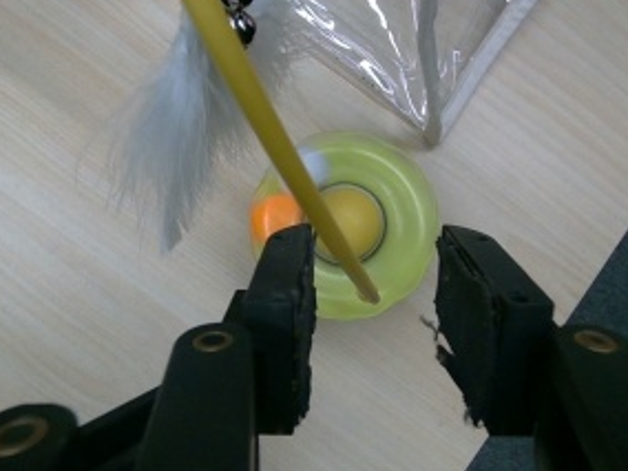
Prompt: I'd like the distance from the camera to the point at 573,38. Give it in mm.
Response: ~277 millimetres

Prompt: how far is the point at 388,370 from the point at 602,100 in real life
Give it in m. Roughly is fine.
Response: ~0.20 metres

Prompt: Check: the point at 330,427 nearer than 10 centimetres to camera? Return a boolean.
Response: false

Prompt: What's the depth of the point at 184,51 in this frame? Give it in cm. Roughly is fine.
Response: ~26 centimetres

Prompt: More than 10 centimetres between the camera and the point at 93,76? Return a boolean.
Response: true

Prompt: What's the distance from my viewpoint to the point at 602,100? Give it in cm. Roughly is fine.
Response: ~28 centimetres

